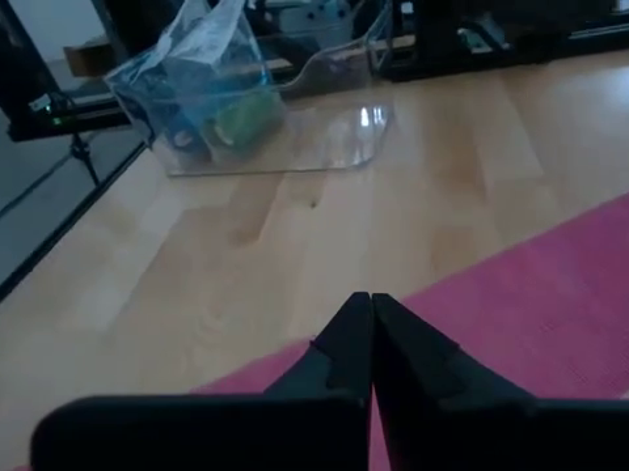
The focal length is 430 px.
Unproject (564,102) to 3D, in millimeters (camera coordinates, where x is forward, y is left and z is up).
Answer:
(382, -231, 123)

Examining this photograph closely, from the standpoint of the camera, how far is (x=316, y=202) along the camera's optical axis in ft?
1.14

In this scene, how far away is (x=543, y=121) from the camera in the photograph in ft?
1.20

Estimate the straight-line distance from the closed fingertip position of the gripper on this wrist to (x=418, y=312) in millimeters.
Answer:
141

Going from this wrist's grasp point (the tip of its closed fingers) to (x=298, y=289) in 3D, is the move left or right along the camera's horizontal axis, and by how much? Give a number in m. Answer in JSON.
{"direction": "left", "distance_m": 0.025}

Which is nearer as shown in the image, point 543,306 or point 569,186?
point 543,306

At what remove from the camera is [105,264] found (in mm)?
349

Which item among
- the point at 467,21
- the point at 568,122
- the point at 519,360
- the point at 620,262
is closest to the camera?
the point at 519,360

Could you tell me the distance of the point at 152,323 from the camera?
282 millimetres

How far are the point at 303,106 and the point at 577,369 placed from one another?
0.40m

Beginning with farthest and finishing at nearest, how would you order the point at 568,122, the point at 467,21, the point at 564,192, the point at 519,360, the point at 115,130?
the point at 115,130 → the point at 467,21 → the point at 568,122 → the point at 564,192 → the point at 519,360

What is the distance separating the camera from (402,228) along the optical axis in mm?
299

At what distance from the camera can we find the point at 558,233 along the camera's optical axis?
0.26 meters

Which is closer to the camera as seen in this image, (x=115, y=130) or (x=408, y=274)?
(x=408, y=274)

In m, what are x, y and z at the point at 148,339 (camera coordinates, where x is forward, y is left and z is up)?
(0.272, 0.105, -0.066)

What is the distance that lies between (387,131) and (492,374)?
374mm

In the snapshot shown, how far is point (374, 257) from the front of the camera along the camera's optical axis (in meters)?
0.28

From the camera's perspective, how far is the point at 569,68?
1.414 ft

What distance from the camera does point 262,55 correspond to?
0.50 m

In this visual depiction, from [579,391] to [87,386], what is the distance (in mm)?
264

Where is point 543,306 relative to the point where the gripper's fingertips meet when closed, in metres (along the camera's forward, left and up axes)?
(0.114, -0.108, -0.020)

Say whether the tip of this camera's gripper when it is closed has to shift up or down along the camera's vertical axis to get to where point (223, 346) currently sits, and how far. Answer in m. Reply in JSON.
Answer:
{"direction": "down", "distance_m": 0.047}

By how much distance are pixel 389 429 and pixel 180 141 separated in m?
0.39

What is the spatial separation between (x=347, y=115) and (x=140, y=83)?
8.15 inches

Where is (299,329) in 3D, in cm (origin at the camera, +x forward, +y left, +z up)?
(25.0, 0.9, -5.5)

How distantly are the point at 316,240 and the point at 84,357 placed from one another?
0.556ft

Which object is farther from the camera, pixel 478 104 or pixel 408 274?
pixel 478 104
